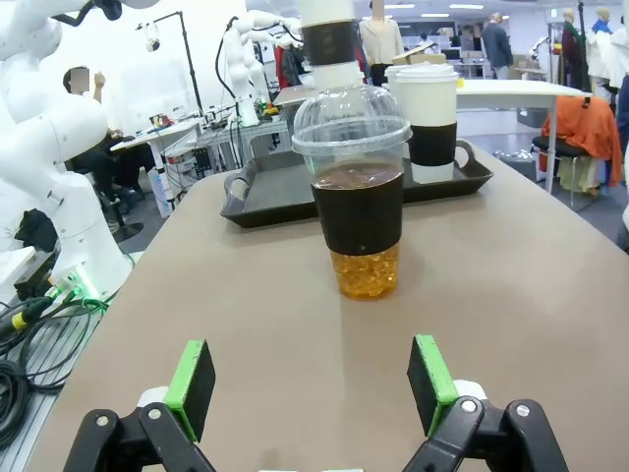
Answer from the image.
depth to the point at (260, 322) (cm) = 30.9
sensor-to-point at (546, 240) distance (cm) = 34.0
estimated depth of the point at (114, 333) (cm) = 32.0
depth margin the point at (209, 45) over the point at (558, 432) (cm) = 220.4
